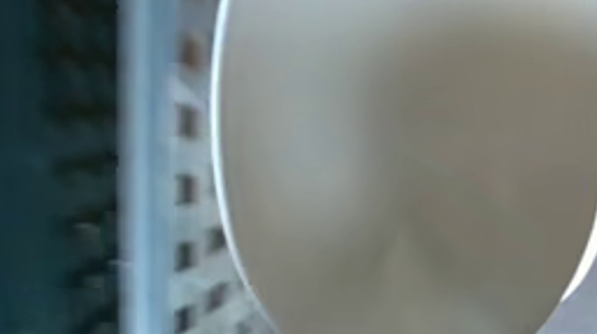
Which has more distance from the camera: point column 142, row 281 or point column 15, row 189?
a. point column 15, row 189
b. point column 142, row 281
a
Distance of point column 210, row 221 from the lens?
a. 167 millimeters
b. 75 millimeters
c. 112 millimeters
a
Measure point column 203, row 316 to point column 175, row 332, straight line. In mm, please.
14 millimeters.
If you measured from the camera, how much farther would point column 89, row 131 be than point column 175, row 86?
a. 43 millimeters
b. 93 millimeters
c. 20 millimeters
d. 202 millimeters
b
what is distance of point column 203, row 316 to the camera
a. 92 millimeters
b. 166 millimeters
b
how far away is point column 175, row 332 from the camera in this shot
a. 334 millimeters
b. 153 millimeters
b
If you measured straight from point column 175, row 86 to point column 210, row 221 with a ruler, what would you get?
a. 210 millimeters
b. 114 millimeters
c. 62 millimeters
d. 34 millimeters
d
